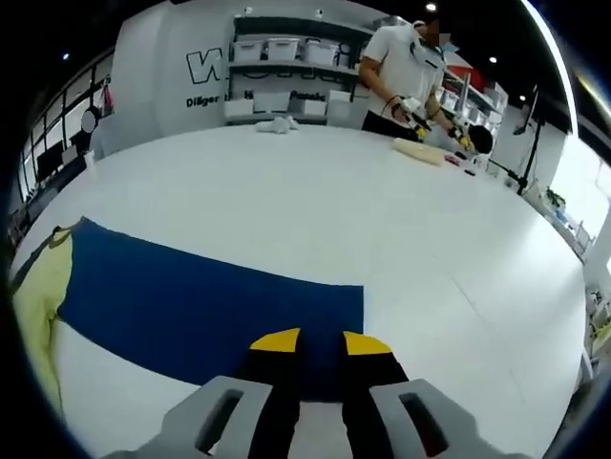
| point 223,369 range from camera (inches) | 4 |
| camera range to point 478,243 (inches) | 9 |
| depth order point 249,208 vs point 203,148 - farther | point 203,148 |
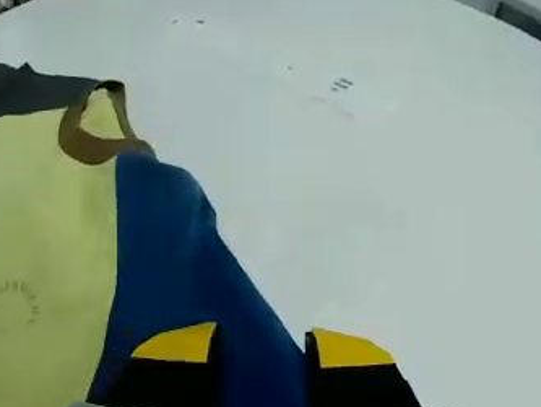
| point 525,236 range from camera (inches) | 7 |
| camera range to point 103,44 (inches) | 13 |
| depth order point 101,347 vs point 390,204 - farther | point 390,204 |
